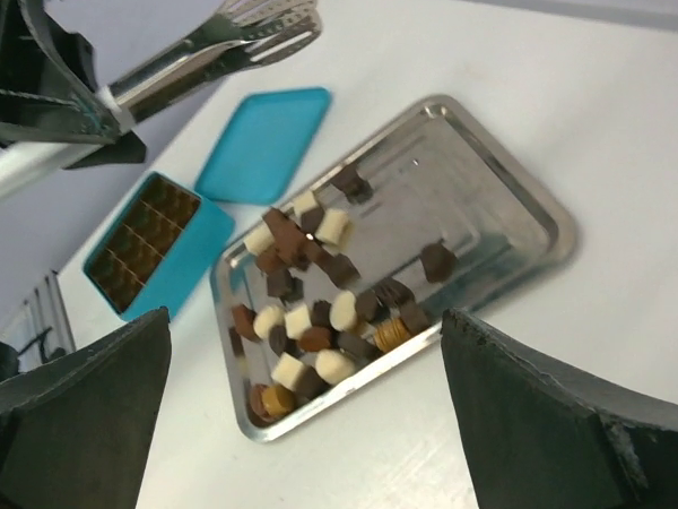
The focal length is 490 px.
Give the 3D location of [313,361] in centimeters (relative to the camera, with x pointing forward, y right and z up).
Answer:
(46.4, -2.5, -10.2)

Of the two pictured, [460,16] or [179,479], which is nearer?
[179,479]

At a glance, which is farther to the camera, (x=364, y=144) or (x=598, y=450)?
(x=364, y=144)

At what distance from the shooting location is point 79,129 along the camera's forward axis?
294mm

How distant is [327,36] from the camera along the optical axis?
2.426 feet

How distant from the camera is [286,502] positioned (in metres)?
0.412

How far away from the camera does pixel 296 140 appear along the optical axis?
2.129 feet

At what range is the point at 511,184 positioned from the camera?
445mm

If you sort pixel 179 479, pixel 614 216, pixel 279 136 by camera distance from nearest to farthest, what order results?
1. pixel 614 216
2. pixel 179 479
3. pixel 279 136

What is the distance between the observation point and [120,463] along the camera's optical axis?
4.16 inches

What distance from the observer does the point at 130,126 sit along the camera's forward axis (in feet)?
1.038

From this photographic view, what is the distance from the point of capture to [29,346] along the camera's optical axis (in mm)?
764

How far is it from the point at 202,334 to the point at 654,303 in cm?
44.3

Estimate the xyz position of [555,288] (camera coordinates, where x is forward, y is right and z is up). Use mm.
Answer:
(384, 165, -27)

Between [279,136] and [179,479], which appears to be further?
[279,136]

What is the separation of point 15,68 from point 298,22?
0.182m

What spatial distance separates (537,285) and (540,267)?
0.047 feet

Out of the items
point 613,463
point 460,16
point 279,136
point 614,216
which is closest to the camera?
point 613,463

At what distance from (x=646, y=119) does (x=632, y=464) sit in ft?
1.416

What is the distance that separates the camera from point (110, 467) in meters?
0.100

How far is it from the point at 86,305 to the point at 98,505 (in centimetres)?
73.7

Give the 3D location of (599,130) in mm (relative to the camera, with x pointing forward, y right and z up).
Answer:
(431, 221, 105)

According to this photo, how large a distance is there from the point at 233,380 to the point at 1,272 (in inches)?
23.39
